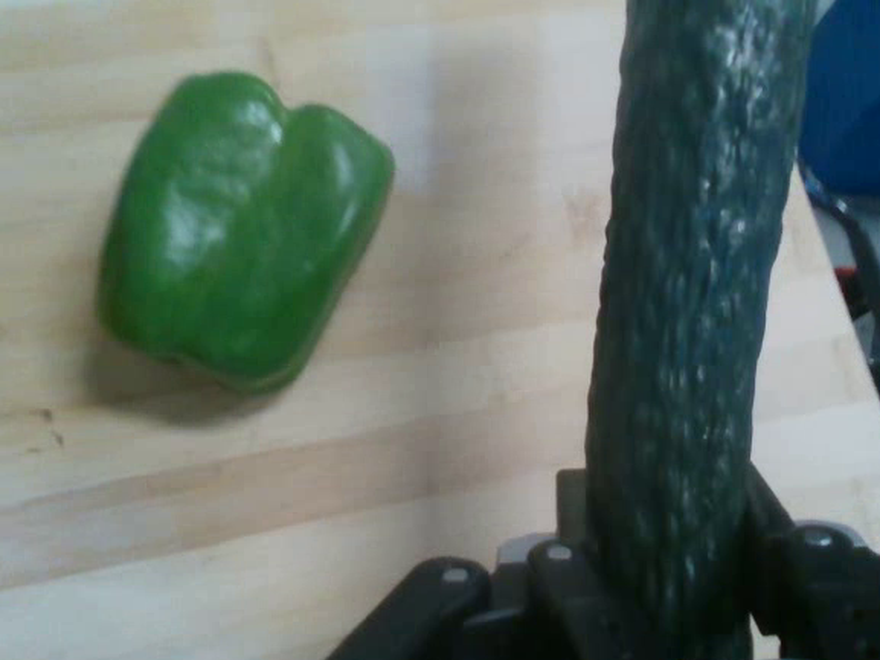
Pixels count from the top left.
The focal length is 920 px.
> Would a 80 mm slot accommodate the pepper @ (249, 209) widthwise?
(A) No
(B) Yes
B
